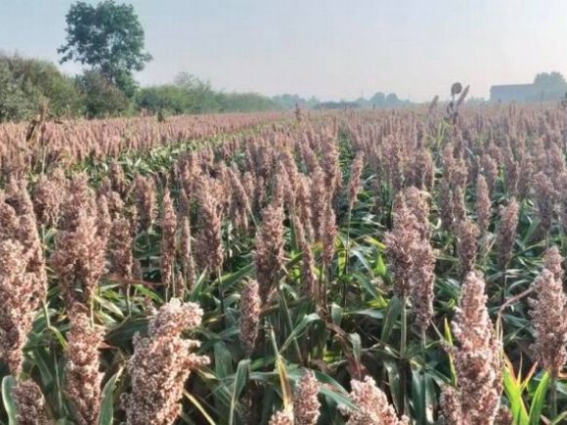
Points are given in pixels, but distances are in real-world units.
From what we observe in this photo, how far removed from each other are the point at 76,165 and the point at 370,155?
17.4 ft

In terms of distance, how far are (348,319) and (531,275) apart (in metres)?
1.86

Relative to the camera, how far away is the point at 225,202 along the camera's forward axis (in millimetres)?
5463

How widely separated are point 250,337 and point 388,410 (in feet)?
4.29

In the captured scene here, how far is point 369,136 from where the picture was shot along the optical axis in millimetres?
11867

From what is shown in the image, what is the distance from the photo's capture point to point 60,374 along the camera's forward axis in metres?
2.80

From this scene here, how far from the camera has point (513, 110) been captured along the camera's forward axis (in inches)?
797

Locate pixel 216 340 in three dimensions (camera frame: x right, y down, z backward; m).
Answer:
(-0.38, 0.72, -3.29)

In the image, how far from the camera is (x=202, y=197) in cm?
314

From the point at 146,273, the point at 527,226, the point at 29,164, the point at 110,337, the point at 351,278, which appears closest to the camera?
the point at 110,337

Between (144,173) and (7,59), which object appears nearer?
(144,173)

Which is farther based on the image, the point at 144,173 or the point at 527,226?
the point at 144,173

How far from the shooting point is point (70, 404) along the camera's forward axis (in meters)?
2.60

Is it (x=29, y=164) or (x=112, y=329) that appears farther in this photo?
(x=29, y=164)

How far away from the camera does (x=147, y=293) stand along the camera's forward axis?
12.7 feet

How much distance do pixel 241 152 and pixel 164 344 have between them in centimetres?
1320

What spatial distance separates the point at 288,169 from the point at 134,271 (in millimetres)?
1760

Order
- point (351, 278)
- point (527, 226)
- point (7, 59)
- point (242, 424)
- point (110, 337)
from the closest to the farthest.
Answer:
point (242, 424) → point (110, 337) → point (351, 278) → point (527, 226) → point (7, 59)

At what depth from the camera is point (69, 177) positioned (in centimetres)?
855

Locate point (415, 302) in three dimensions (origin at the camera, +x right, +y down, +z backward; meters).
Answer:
(0.53, 0.36, -2.34)

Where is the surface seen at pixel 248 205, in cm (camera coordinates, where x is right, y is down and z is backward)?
(-29, -6, -485)

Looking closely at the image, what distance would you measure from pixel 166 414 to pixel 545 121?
14244 millimetres

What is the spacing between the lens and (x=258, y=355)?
10.8ft
